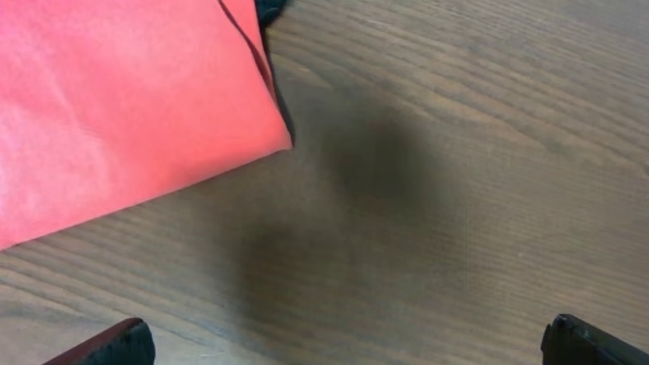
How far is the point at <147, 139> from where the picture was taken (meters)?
0.227 m
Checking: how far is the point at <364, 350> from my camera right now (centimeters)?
23.5 cm
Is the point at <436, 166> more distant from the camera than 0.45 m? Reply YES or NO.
NO
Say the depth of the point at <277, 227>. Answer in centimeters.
25.6 cm
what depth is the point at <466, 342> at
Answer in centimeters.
24.2 cm
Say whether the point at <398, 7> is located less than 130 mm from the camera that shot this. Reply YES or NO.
NO
